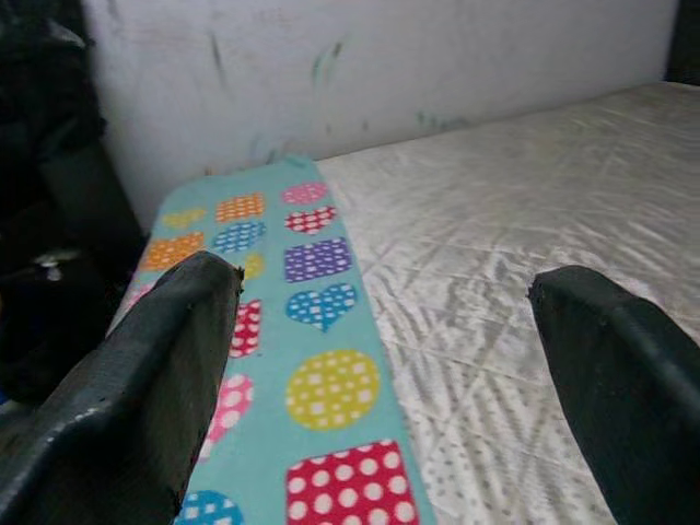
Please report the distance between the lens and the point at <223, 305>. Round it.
Around 4 inches.

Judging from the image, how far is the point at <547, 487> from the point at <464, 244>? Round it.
Around 19 inches.

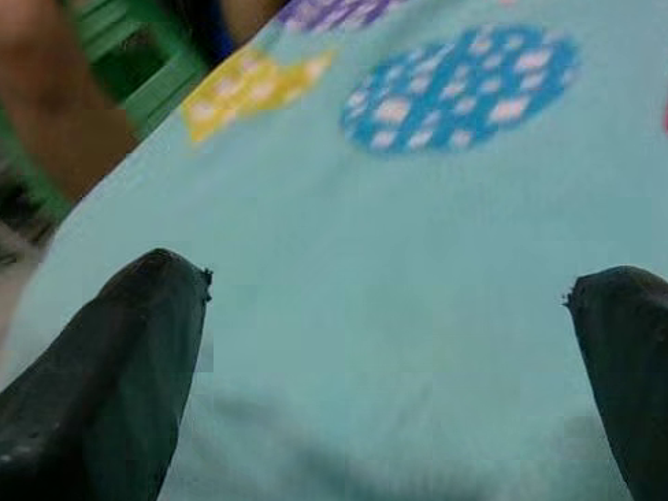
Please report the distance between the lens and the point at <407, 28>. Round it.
Around 14 inches.

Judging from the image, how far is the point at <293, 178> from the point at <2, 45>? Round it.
Around 19 inches.

